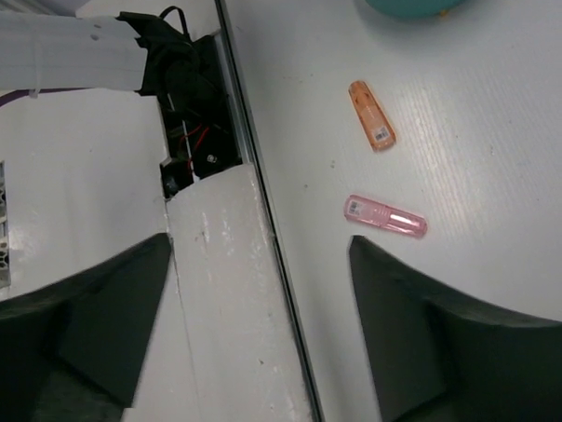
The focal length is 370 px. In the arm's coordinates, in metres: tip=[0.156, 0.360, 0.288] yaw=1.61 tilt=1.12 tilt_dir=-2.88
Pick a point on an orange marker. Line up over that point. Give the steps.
Orange marker: at (379, 130)
Going straight down, the gripper lands at: (371, 260)
Gap right in the picture: about 0.018 m
Gap up in the picture: about 0.137 m
Picture right, in the arm's axes = (cos(yaw), sin(yaw)) = (cos(1.61), sin(1.61)) = (-0.039, 0.999)
Picture up, in the arm's axes = (-sin(yaw), cos(yaw)) = (-0.999, -0.039)
Move = gap right * picture right + gap up * picture up = 0.018 * (-0.039, 0.999) + 0.137 * (-0.999, -0.039) = (-0.138, 0.013) m
Goal = tip + move = (0.156, 0.360) + (-0.138, 0.013) = (0.018, 0.373) m
Length of the move = sqrt((-0.138)^2 + 0.013^2) = 0.139 m
Lined up before the move (within 0.02 m)? 0.139 >= 0.02, so no
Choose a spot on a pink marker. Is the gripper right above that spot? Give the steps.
Pink marker: at (362, 210)
Going straight down, the gripper lands at: (371, 260)
Gap right in the picture: about -0.005 m
Gap up in the picture: about 0.053 m
Picture right, in the arm's axes = (cos(yaw), sin(yaw)) = (cos(1.61), sin(1.61)) = (-0.039, 0.999)
Picture up, in the arm's axes = (-sin(yaw), cos(yaw)) = (-0.999, -0.039)
Move = gap right * picture right + gap up * picture up = -0.005 * (-0.039, 0.999) + 0.053 * (-0.999, -0.039) = (-0.053, -0.007) m
Goal = tip + move = (0.156, 0.360) + (-0.053, -0.007) = (0.103, 0.353) m
Length of the move = sqrt((-0.053)^2 + (-0.007)^2) = 0.053 m
Lined up (within 0.02 m)? 0.053 >= 0.02, so no
